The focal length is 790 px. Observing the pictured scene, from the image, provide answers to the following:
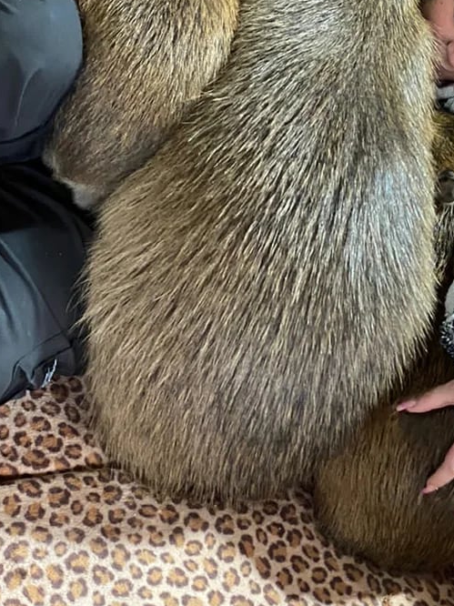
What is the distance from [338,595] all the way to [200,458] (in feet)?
0.98

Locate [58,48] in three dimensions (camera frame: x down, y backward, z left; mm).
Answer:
(-321, -1033, 210)

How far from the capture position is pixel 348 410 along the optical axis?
1.07 m

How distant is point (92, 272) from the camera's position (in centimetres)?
113

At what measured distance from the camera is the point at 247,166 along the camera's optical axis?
1.04 meters

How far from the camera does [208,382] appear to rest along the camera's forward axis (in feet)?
3.35

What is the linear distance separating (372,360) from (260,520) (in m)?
0.31

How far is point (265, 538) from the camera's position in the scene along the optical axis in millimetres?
1153

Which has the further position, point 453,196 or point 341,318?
point 453,196

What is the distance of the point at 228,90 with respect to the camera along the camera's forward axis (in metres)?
1.10

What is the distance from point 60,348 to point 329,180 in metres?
0.46

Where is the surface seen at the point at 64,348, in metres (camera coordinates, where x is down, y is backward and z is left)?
(0.06, -1.18, 0.23)

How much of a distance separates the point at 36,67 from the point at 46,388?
473mm

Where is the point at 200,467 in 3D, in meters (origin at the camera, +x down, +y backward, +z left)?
(0.22, -1.07, 0.03)

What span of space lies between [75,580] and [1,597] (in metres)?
0.09

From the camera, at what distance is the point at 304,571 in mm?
1139

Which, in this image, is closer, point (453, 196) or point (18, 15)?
point (18, 15)

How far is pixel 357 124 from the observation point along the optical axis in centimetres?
105

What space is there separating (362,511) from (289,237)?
410 mm

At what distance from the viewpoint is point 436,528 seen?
1102 mm
